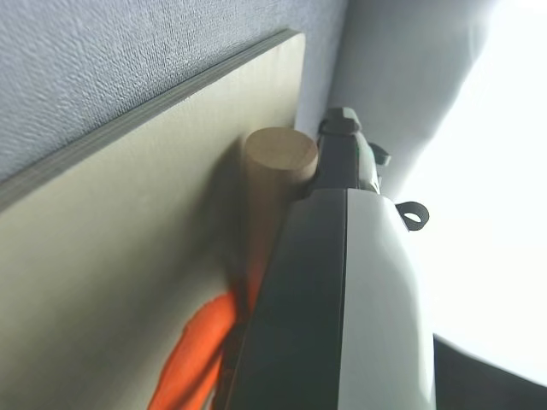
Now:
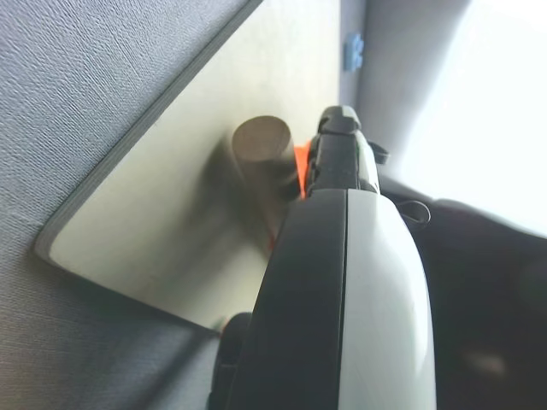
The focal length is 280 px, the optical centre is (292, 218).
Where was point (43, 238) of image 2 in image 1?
moved
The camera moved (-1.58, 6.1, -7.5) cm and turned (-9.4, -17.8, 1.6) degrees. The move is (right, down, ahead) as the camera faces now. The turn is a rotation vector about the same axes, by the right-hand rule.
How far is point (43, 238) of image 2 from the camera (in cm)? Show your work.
In image 1: it moved, so can't triangulate
Depth by eye ≈ 7.8 cm
